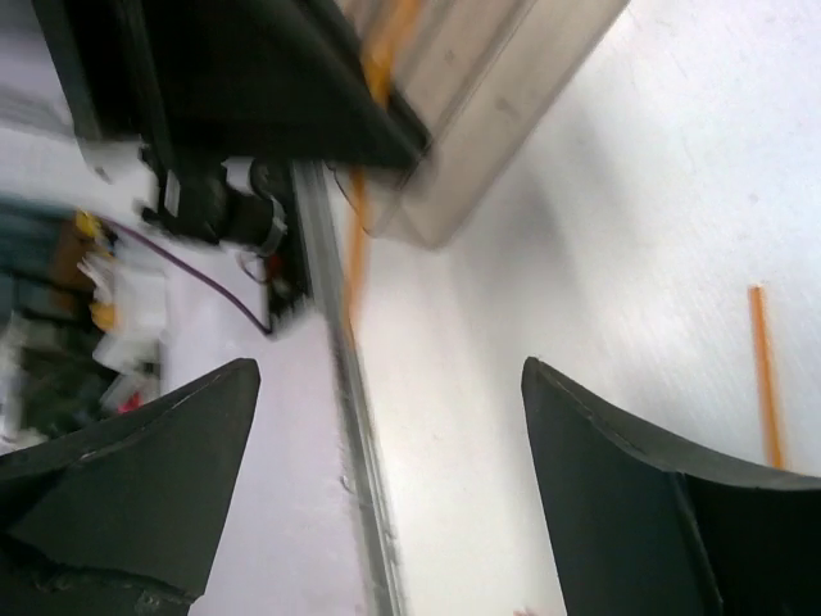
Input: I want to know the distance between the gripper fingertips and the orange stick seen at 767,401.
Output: 17.6 cm
